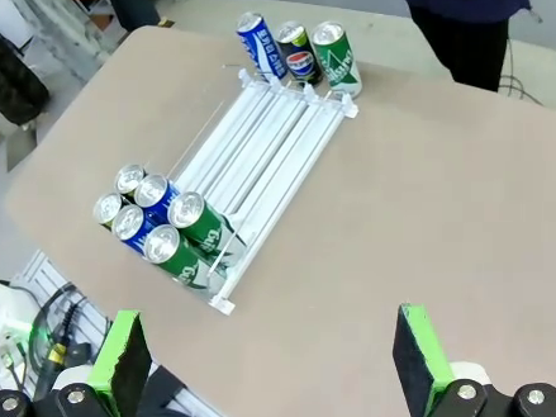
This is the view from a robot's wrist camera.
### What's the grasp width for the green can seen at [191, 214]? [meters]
roughly 0.053 m

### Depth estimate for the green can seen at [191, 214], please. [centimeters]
roughly 55.7 cm

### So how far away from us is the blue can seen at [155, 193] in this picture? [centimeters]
roughly 59.9 cm

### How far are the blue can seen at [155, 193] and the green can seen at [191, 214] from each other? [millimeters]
roughly 76 mm

